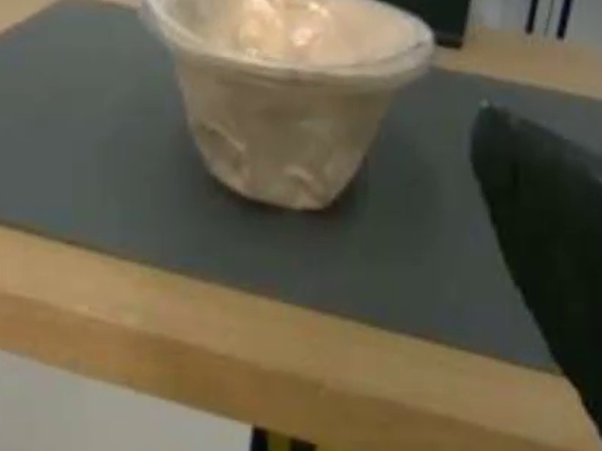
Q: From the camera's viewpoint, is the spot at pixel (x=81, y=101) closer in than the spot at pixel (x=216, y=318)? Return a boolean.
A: false
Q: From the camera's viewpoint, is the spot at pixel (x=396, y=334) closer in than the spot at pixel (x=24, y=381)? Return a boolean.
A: true
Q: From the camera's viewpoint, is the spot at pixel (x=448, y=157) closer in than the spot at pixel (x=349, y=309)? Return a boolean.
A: false
